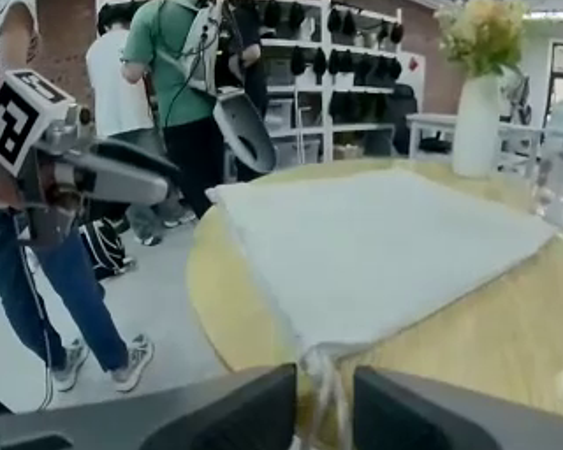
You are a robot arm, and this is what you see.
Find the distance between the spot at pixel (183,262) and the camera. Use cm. Around 167.4 centimeters
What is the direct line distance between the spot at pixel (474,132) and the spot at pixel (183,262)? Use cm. Around 166.6 centimeters
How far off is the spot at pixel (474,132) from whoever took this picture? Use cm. Around 35.0 centimeters
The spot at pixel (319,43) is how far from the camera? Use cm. Around 233.8 centimeters
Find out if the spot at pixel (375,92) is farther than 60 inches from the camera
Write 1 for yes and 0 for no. 1
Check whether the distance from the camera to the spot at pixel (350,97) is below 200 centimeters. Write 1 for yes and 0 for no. 0
